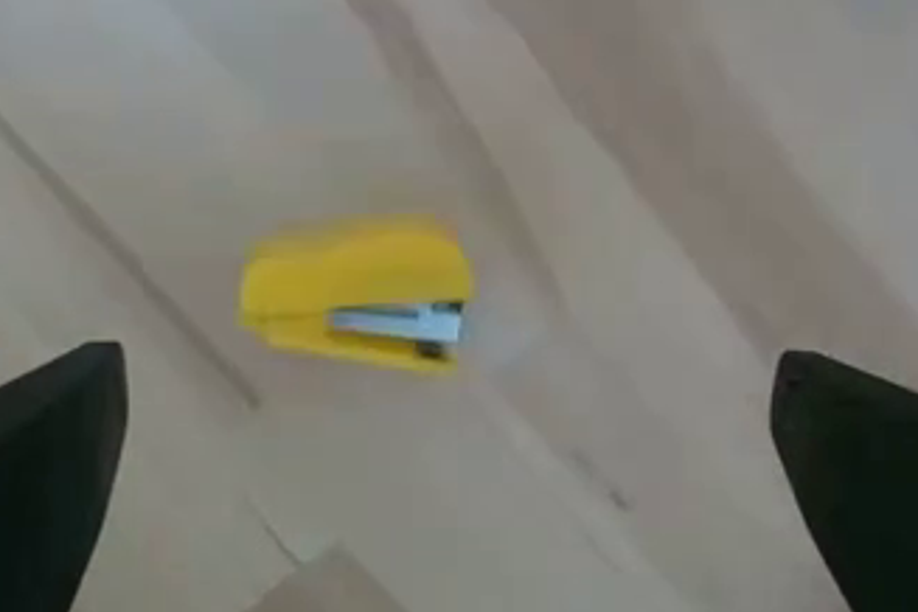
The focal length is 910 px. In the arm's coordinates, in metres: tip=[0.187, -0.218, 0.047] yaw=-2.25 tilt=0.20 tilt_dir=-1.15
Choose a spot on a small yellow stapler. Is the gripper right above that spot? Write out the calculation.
Small yellow stapler: at (355, 293)
Where the gripper would land: (407, 295)
Error right in the image ≈ -0.008 m
Error up in the image ≈ 0.001 m
Image right, in the arm's axes = (cos(yaw), sin(yaw)) = (cos(-2.25), sin(-2.25)) = (-0.628, -0.778)
Image up, in the arm's axes = (-sin(yaw), cos(yaw)) = (0.778, -0.628)
Move = error right * image right + error up * image up = -0.008 * (-0.628, -0.778) + 0.001 * (0.778, -0.628) = (0.006, 0.006) m
Target = tip + move = (0.187, -0.218) + (0.006, 0.006) = (0.193, -0.212) m
Distance to move = sqrt(0.006^2 + 0.006^2) = 0.008 m
Lined up (within 0.02 m)? 0.008 < 0.02, so yes
